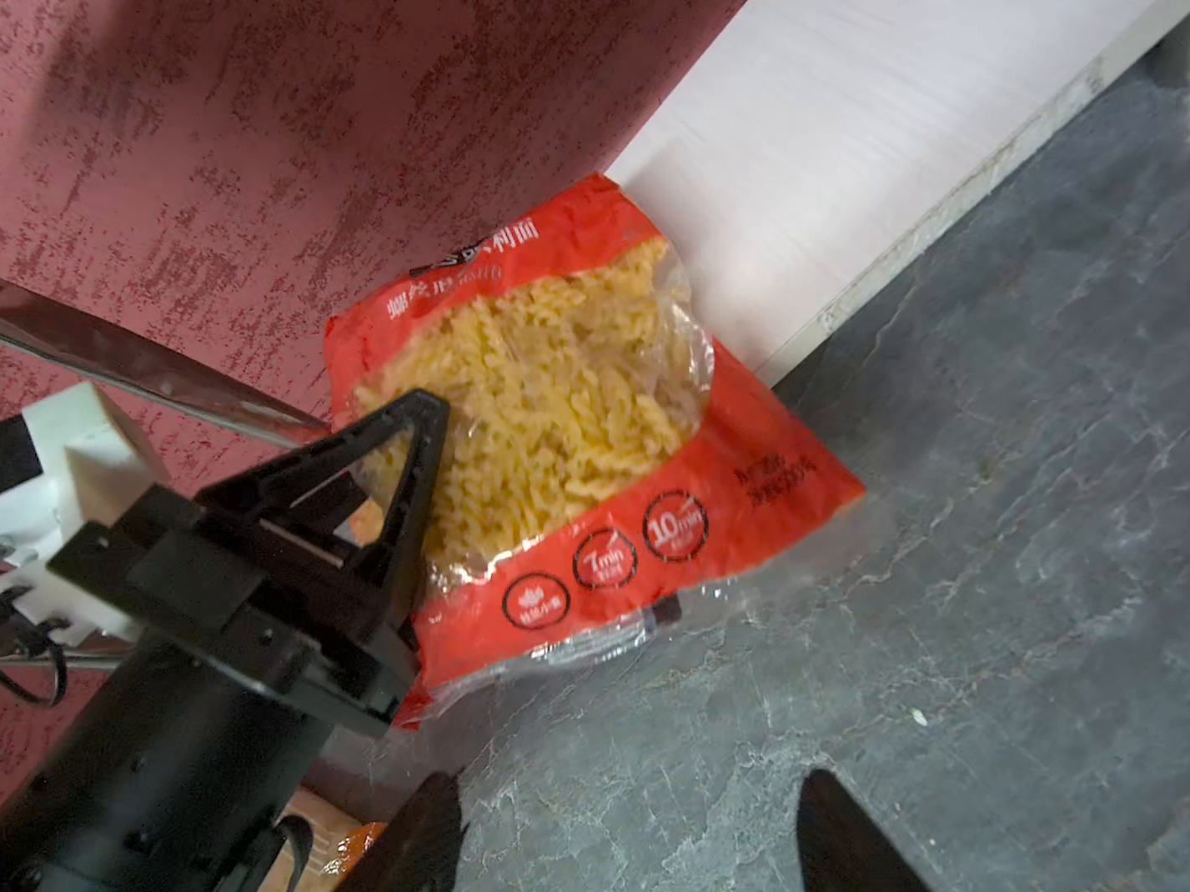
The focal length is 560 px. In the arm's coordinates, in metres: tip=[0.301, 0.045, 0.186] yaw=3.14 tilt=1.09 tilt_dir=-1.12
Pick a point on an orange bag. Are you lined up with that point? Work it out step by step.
Orange bag: pixel (564, 595)
Where the gripper would land if it went straight down: (910, 789)
Gap right in the image ≈ -0.059 m
Gap up in the image ≈ 0.054 m
Image right, in the arm's axes = (cos(yaw), sin(yaw)) = (cos(3.14), sin(3.14)) = (-1.000, 0.002)
Image up, in the arm's axes = (-sin(yaw), cos(yaw)) = (-0.002, -1.000)
Move = gap right · image right + gap up · image up = -0.059 · (-1.000, 0.002) + 0.054 · (-0.002, -1.000) = (0.059, -0.054) m
Goal = tip + move = (0.301, 0.045) + (0.059, -0.054) = (0.360, -0.009) m
Distance to move = √(0.059² + (-0.054)²) = 0.080 m
Lined up (within 0.02 m)? 0.080 ≥ 0.02, so no
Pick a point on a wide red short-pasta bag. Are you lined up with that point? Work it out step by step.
Wide red short-pasta bag: pixel (631, 473)
Where the gripper would land if it went straight down: (910, 789)
Gap right in the image ≈ -0.036 m
Gap up in the image ≈ 0.091 m
Image right, in the arm's axes = (cos(yaw), sin(yaw)) = (cos(3.14), sin(3.14)) = (-1.000, 0.002)
Image up, in the arm's axes = (-sin(yaw), cos(yaw)) = (-0.002, -1.000)
Move = gap right · image right + gap up · image up = -0.036 · (-1.000, 0.002) + 0.091 · (-0.002, -1.000) = (0.036, -0.091) m
Goal = tip + move = (0.301, 0.045) + (0.036, -0.091) = (0.337, -0.046) m
Distance to move = √(0.036² + (-0.091)²) = 0.098 m
Lined up (within 0.02 m)? 0.098 ≥ 0.02, so no
